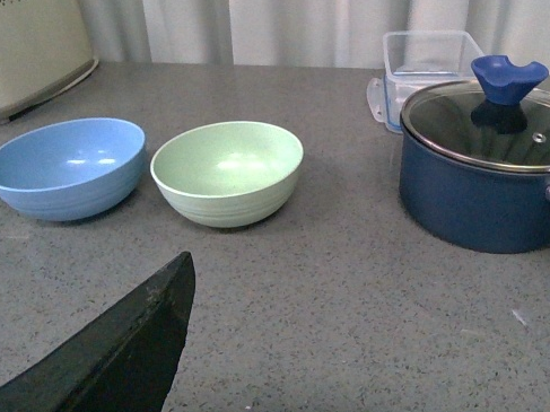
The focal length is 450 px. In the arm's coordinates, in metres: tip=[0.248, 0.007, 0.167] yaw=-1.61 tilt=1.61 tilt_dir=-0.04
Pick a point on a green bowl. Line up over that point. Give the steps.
Green bowl: at (224, 174)
Spot straight below the gripper: below the image
Offset right in the image ~ -0.126 m
Offset up in the image ~ 0.322 m
Image right, in the arm's axes = (cos(yaw), sin(yaw)) = (cos(-1.61), sin(-1.61)) = (-0.039, -0.999)
Image up, in the arm's axes = (-sin(yaw), cos(yaw)) = (0.999, -0.039)
Move = offset right * image right + offset up * image up = -0.126 * (-0.039, -0.999) + 0.322 * (0.999, -0.039) = (0.327, 0.113) m
Goal = tip + move = (0.248, 0.007) + (0.327, 0.113) = (0.575, 0.120) m
Distance to move = sqrt(0.327**2 + 0.113**2) = 0.346 m
Lined up already (within 0.02 m)? 0.346 >= 0.02, so no
